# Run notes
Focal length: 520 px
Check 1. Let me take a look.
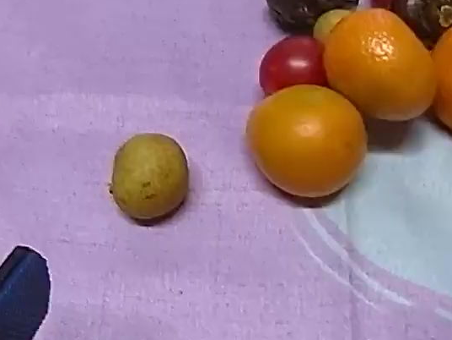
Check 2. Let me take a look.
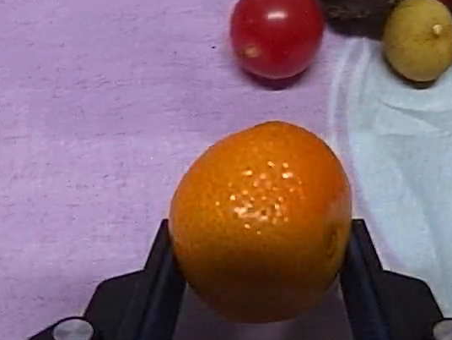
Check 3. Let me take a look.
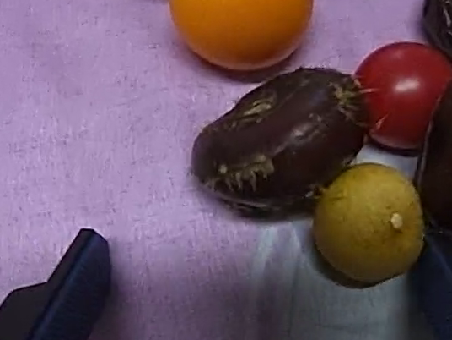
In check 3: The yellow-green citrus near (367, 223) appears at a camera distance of 0.104 metres.
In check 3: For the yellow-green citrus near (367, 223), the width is 0.025 metres.
